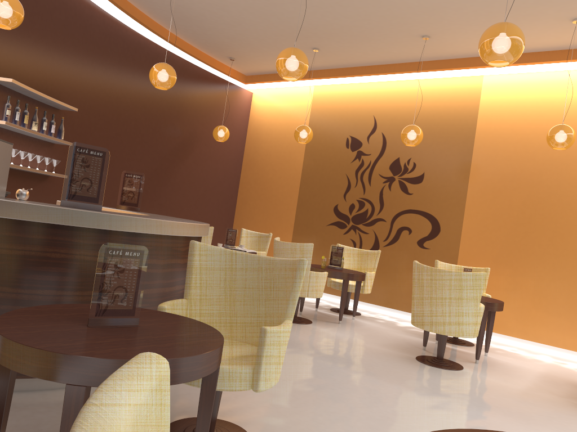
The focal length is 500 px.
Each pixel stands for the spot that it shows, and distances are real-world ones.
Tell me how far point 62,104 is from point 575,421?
6.21 m

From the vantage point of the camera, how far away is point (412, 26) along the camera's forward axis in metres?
6.54

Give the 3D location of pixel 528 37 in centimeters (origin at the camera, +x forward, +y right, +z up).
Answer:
(635, 305, 228)

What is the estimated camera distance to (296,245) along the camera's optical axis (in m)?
6.04

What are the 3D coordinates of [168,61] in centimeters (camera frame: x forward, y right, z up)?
(839, -201, 261)

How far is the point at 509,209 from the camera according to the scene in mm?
7172

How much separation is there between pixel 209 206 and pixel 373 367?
577 centimetres

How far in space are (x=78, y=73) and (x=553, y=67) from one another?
6.47m

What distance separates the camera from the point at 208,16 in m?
7.17

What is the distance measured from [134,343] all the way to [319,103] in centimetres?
800

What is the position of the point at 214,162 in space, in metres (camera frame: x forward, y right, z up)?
(9.65, -1.42, 1.04)

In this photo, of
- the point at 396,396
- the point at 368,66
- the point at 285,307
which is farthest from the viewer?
the point at 368,66

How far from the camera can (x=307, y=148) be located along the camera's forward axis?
9.37 m

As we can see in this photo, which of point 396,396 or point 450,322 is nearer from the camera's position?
point 396,396

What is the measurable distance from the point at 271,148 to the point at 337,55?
252 centimetres

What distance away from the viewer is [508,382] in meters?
4.79

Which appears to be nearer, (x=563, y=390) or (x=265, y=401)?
(x=265, y=401)

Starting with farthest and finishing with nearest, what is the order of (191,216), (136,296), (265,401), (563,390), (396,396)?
(191,216), (563,390), (396,396), (265,401), (136,296)

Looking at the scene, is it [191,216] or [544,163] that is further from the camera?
[191,216]

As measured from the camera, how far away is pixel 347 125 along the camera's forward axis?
890 centimetres

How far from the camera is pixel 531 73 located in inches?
283

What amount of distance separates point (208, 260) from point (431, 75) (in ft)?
20.3

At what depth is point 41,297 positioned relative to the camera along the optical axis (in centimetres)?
291
